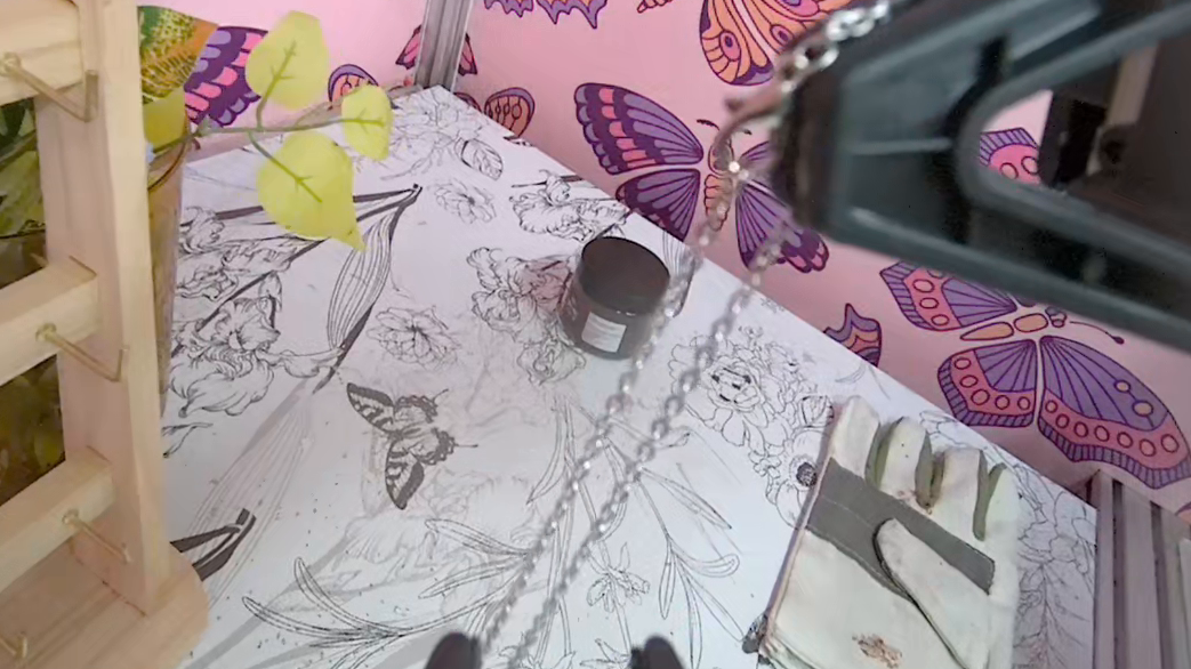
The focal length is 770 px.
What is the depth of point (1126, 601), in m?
0.54
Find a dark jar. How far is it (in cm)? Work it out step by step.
Location: (614, 292)
Edges: (594, 354), (633, 242)
Span in pixels = √((633 − 594)² + (354 − 242)²) = 119 px
Physical span ≈ 8.6 cm
Distance from the camera = focal length × physical span ÷ span in pixels = 770 × 8.6 ÷ 119 = 55.6 cm
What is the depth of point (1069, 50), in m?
0.07
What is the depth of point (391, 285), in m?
0.58
